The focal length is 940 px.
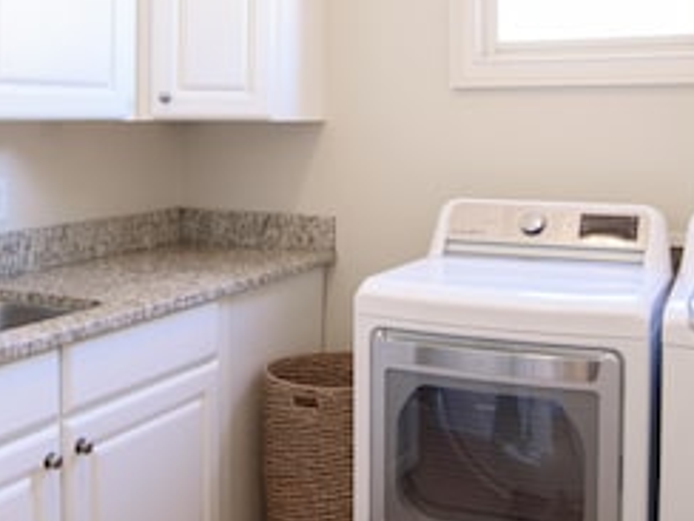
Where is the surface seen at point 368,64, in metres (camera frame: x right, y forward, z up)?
(0.07, 2.98, 0.64)

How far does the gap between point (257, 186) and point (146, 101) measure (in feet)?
2.26

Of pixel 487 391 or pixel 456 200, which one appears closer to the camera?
pixel 487 391

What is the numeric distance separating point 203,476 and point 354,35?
1426 mm

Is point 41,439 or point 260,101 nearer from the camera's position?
point 41,439

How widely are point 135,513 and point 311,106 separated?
133cm

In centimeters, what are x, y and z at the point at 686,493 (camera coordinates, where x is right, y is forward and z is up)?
(70, 205, -47)

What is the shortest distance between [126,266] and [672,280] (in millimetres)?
1495

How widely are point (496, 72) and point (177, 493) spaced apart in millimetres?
1492

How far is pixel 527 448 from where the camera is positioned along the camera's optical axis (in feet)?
7.17

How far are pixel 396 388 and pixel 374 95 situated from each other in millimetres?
1104

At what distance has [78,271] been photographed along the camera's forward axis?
2.62 metres

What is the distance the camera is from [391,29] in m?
2.94

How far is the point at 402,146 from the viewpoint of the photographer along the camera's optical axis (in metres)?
2.97

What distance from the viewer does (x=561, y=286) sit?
2.25 metres

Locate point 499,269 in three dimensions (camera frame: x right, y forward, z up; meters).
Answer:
(0.39, 2.49, -0.01)

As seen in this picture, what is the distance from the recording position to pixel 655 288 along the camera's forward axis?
2.25 meters

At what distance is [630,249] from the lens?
253cm

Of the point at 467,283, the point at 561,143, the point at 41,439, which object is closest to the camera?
the point at 41,439

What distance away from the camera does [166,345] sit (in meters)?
2.28

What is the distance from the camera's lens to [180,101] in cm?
259

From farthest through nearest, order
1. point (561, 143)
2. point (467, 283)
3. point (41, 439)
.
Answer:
point (561, 143)
point (467, 283)
point (41, 439)

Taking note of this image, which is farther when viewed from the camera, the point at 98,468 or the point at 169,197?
the point at 169,197
